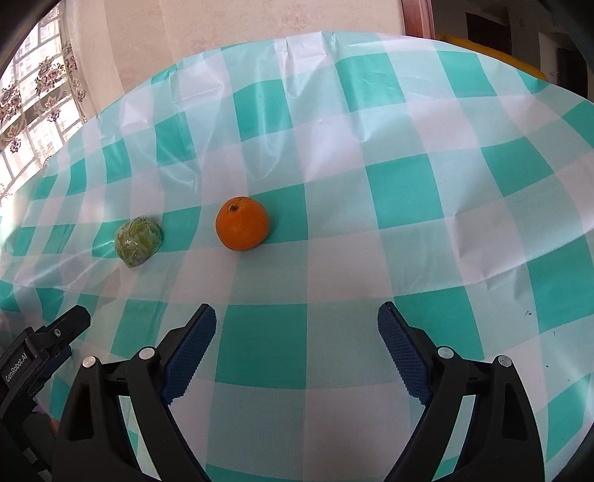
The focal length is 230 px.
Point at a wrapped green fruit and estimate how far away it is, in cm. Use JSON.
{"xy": [138, 241], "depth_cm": 18.9}
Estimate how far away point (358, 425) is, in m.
0.090
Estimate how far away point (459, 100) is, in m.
0.145
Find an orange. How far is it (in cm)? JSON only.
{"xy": [242, 223], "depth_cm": 16.8}
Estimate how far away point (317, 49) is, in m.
0.162
